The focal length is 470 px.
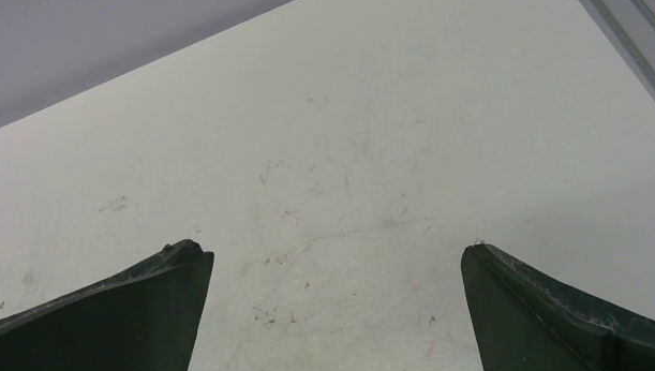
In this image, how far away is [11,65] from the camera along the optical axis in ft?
2.014

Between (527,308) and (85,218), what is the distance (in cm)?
52.2

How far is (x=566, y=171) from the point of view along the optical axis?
14.08 inches

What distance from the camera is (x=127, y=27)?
59.1cm

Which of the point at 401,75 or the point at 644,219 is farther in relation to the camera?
the point at 401,75

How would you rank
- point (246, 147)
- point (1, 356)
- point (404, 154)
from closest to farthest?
point (1, 356), point (404, 154), point (246, 147)

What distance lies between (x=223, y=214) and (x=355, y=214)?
0.134 meters

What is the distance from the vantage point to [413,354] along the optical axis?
1.083ft

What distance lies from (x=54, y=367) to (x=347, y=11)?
52.5 cm

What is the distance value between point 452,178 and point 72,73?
0.533m

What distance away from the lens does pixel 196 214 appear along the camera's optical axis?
0.464m

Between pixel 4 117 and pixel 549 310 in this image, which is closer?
pixel 549 310

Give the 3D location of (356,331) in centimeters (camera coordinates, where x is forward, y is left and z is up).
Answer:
(35.3, -2.2, -11.2)

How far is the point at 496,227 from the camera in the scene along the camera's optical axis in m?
0.355

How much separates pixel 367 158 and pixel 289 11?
0.252 metres

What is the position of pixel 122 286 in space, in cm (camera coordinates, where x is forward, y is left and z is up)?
(9.9, 4.3, -2.1)

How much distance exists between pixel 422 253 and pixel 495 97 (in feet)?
0.527

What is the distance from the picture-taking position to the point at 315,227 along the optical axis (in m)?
0.411

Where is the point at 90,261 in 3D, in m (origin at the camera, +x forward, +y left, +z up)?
(0.484, 0.243, -0.078)

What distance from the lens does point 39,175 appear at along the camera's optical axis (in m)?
0.585

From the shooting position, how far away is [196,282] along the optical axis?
13.8 cm

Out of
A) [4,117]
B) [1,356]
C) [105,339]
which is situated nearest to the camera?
[1,356]

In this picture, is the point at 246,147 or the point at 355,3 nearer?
the point at 246,147
